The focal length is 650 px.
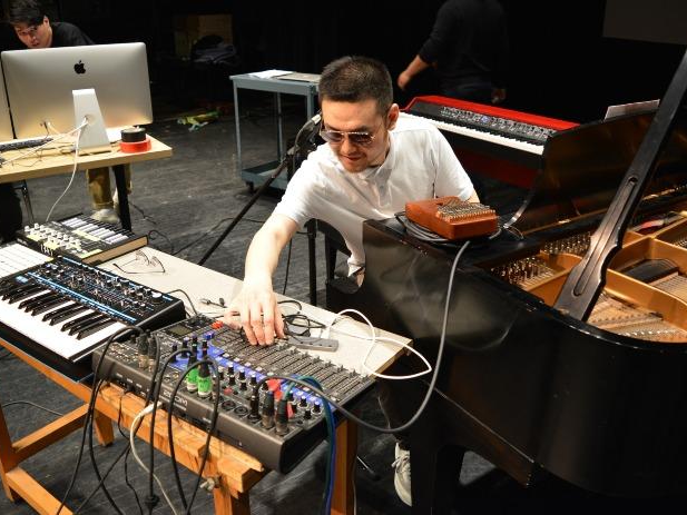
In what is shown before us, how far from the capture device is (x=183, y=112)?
7782 mm

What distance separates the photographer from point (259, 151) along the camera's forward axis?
622 cm

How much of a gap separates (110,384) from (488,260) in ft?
2.90

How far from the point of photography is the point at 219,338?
57.7 inches

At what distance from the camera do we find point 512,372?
130 centimetres

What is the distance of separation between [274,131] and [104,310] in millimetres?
5526

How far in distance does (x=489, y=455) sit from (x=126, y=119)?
8.63ft

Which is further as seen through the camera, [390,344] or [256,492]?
[256,492]

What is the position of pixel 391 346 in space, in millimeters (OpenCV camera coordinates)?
(110, 205, 1501)

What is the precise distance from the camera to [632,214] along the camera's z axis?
1388 millimetres

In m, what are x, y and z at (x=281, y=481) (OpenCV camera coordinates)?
(-0.21, 0.76, 2.22)

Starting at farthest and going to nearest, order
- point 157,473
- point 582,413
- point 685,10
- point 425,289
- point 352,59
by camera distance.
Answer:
point 685,10 → point 157,473 → point 352,59 → point 425,289 → point 582,413

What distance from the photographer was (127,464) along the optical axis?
7.48 ft

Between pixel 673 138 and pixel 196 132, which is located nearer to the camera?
pixel 673 138

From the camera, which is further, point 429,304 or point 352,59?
point 352,59

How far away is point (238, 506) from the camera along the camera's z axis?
3.99ft

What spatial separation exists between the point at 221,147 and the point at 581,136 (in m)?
5.16

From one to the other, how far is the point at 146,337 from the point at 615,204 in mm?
1048

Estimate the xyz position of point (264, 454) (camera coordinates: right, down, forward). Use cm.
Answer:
(-14, 34, 114)

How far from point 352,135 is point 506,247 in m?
0.52

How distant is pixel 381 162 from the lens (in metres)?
2.00

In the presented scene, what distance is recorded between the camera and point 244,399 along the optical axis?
123cm

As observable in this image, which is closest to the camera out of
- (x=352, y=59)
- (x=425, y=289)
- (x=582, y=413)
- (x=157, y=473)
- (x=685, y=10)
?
(x=582, y=413)
